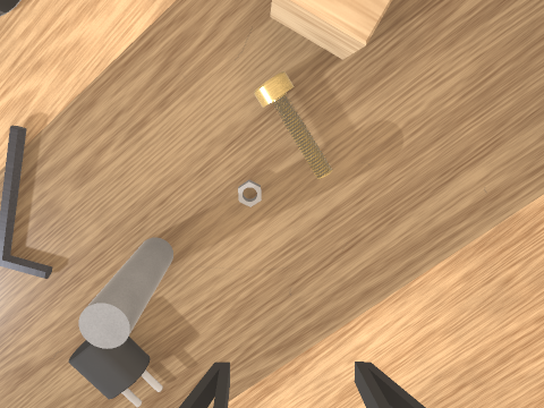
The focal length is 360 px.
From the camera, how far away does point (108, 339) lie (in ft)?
0.464

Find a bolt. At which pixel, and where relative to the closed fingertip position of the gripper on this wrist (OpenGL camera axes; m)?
(292, 120), offset (0.005, 0.088, -0.089)

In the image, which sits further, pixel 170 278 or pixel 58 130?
pixel 170 278

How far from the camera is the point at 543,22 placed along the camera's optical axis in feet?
0.624

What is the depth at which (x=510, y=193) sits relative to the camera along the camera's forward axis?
21.2 centimetres

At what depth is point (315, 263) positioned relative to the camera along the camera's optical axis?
21.9 cm

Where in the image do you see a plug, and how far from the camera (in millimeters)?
[113, 368], 205 millimeters

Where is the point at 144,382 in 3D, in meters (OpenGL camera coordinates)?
(-0.088, -0.122, -0.237)

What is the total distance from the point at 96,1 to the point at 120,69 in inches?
1.38

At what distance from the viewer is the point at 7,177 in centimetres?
19.1

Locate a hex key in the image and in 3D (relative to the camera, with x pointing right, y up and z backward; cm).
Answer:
(10,210), at (-15.3, -0.4, -19.7)

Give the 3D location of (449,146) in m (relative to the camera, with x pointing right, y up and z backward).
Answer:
(0.097, 0.032, -0.204)

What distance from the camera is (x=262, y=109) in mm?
195

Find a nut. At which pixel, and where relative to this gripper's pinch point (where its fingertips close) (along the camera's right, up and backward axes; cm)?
[248,201], offset (-1.9, 4.6, -10.7)

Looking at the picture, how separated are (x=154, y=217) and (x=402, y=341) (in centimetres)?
17.7

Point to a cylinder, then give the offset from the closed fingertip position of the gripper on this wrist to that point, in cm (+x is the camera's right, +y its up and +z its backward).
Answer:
(126, 295), offset (-6.8, 0.6, -5.2)

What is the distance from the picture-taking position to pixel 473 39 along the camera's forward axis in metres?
0.191

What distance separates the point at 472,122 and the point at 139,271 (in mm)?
191

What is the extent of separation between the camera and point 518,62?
195 millimetres

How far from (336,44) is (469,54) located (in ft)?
0.249

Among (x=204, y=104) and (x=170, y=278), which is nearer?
(x=204, y=104)
